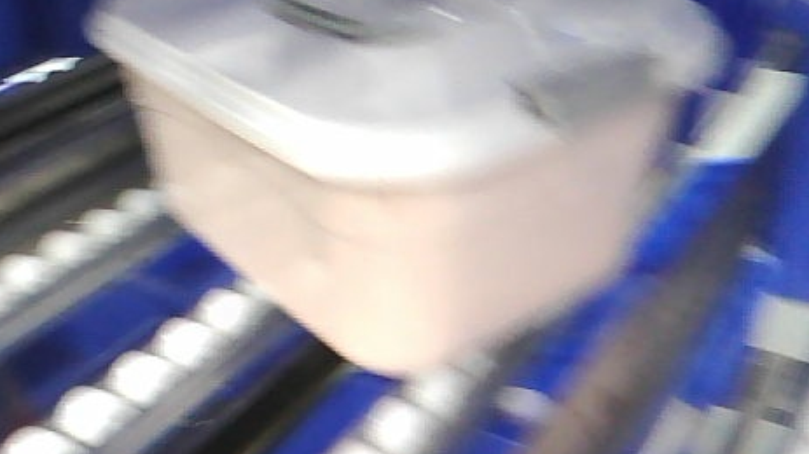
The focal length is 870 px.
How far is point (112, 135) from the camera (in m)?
0.721
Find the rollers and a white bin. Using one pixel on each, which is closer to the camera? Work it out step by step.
Rollers: at (82, 423), depth ≈ 46.0 cm
White bin: at (404, 161), depth ≈ 33.1 cm
Depths: 33.1 < 46.0
Answer: white bin
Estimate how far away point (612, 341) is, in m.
0.430
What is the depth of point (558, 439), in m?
0.384
